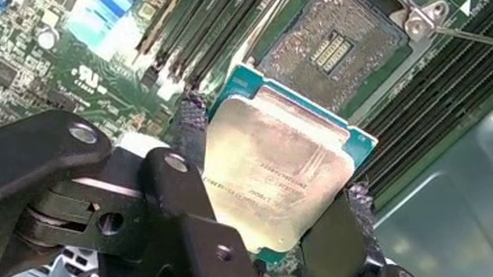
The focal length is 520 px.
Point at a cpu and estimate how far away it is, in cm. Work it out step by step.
Pixel: (269, 180)
Opposite edges: (206, 131), (329, 204)
Size in pixels = sqrt((329 - 206)**2 + (204 - 131)**2) = 143 px
Actual size ~ 4.2 cm
Distance = focal length * actual size / size in pixels = 520 * 4.2 / 143 = 15.3 cm
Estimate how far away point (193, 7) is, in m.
0.251
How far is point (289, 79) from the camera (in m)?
0.271
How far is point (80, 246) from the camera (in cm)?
10.4
